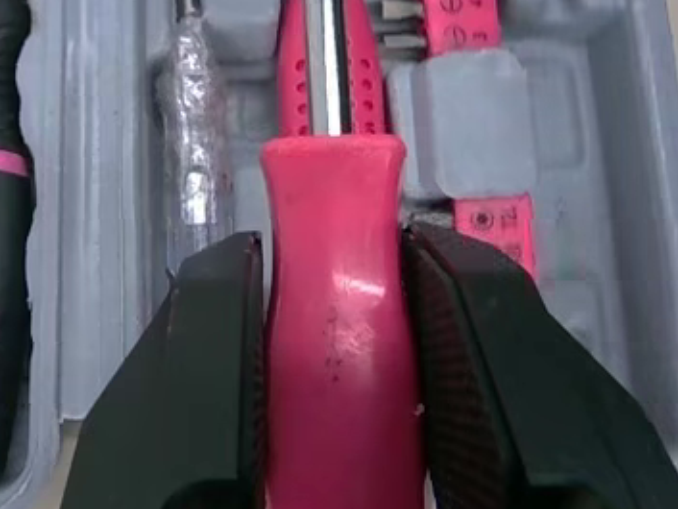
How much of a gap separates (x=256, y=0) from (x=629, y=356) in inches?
4.35

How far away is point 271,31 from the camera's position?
157 mm

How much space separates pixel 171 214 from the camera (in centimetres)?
15.1

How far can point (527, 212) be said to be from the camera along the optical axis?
15.7 centimetres

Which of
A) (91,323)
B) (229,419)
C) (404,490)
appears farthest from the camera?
(91,323)

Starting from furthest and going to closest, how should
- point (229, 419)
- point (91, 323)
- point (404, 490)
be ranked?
point (91, 323) → point (404, 490) → point (229, 419)

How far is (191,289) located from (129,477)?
0.025m

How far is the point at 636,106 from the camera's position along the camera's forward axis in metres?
0.163

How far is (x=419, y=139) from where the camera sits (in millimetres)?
157

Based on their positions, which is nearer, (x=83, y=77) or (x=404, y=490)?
(x=404, y=490)

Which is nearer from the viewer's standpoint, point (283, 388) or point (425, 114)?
point (283, 388)

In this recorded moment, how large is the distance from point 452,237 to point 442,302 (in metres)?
0.015

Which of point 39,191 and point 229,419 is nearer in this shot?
point 229,419

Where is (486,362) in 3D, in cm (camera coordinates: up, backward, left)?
(-0.9, -7.0, -1.3)

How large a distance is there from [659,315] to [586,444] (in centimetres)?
10.6

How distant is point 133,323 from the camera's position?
0.463ft

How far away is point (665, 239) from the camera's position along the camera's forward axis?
6.17 inches

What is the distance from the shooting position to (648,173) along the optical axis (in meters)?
0.160

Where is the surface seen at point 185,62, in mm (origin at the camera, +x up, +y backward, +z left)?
(40, -153, 32)

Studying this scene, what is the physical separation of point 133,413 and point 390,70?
4.48 inches

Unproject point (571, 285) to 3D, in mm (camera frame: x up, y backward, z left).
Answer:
(-6, -172, -51)

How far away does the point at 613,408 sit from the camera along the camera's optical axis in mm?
67

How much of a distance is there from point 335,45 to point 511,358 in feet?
0.176
